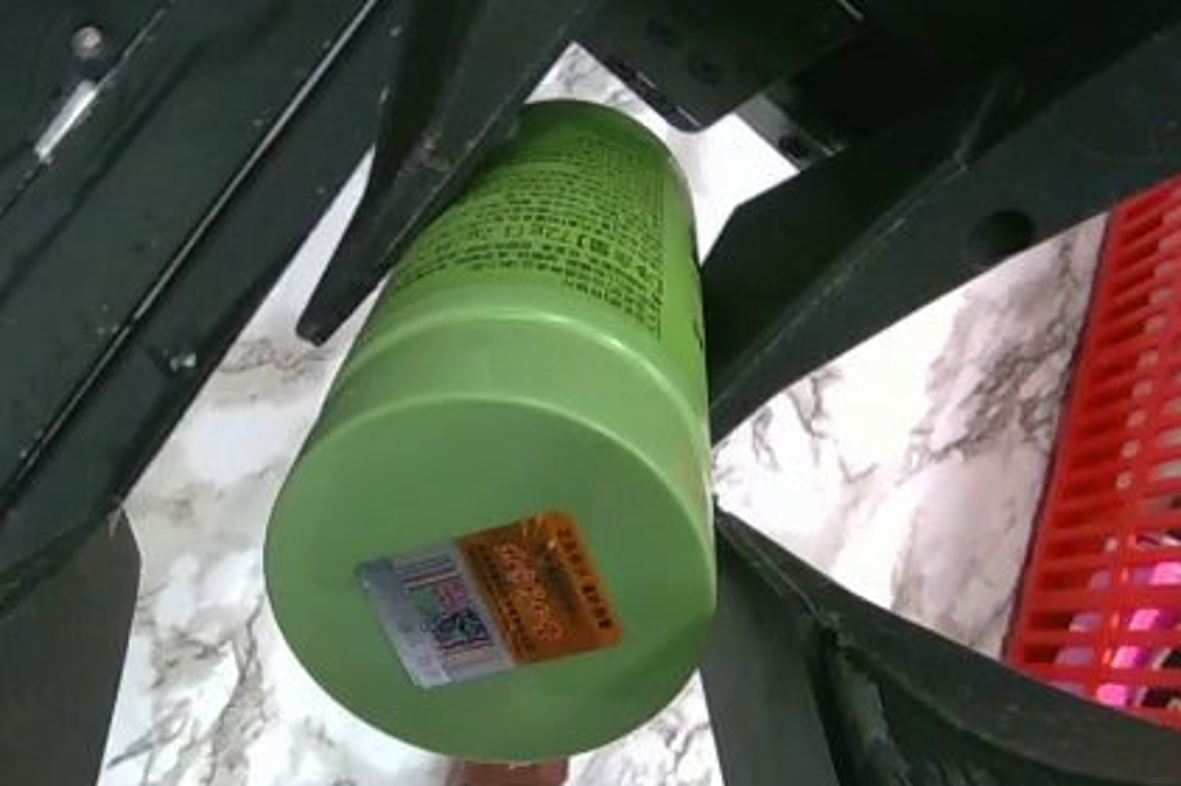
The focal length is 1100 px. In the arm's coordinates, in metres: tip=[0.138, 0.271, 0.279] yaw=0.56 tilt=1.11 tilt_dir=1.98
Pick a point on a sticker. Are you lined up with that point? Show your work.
Sticker: pixel (507, 597)
Going straight down, the gripper lands at: (404, 545)
Offset right in the image ≈ 0.003 m
Offset up in the image ≈ -0.008 m
Image right, in the arm's axes = (cos(yaw), sin(yaw)) = (cos(0.56), sin(0.56)) = (0.847, 0.531)
Image up, in the arm's axes = (-sin(yaw), cos(yaw)) = (-0.531, 0.847)
Move = offset right * image right + offset up * image up = 0.003 * (0.847, 0.531) + (-0.008) * (-0.531, 0.847) = (0.007, -0.005) m
Target = tip + move = (0.138, 0.271) + (0.007, -0.005) = (0.145, 0.266) m
Distance to move = sqrt(0.007^2 + (-0.005)^2) = 0.009 m
Lined up (within 0.02 m)? 0.009 < 0.02, so yes
